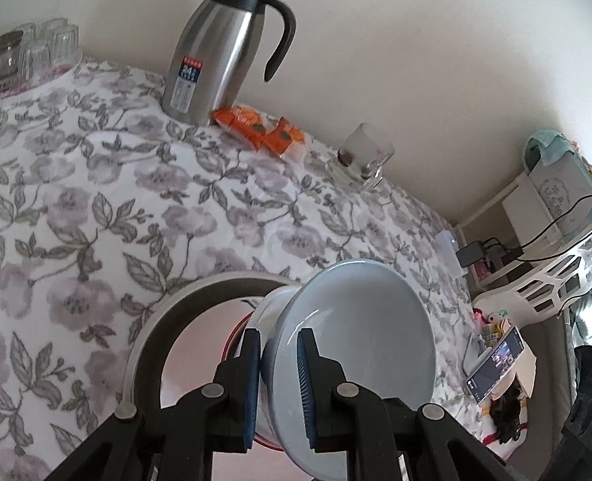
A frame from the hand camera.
> Could you tell me how far apart the surface at (402, 47) and the surface at (480, 396) really are in millimeters? Return JSON.
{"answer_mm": 694}
> Could you tell me how far apart the surface at (37, 198) and the surface at (359, 344) really are in millimeters? Return JSON.
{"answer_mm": 373}
> Could you tell me how far apart the surface at (112, 406) and the surface at (133, 275) really are in millimeters? Return JSON.
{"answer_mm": 136}
> Tell me how much more distant the surface at (37, 198) is than the surface at (359, 344). (in millimeters) Return JSON.
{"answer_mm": 68}
> What distance separates the surface at (480, 396) from the camera in millimeters? Return JSON.
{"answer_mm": 402}
> I need to know: is the surface at (133, 275) over 480 mm from the camera? Return JSON.
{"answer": false}
> Tell me how far into the scene the surface at (111, 407) sits, measured from the camera. (in millimeters) Return JSON.
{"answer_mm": 179}
